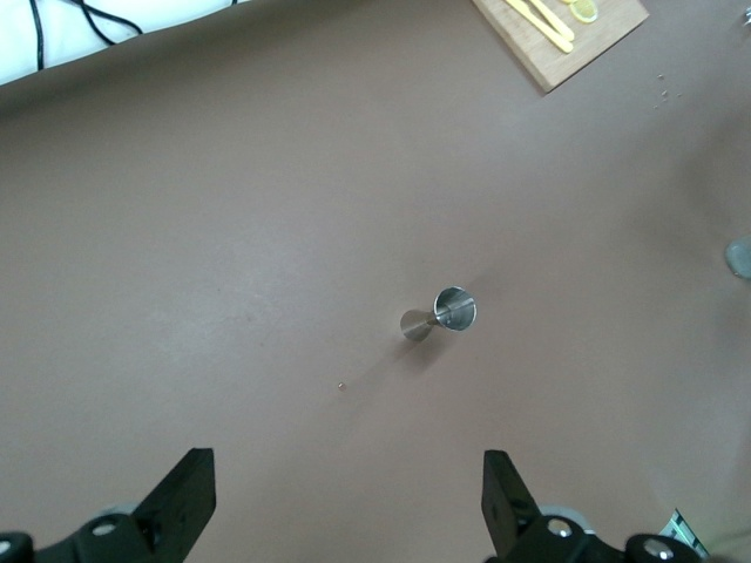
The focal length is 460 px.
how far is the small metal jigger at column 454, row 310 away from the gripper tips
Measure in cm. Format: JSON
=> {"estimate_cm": 34.2}
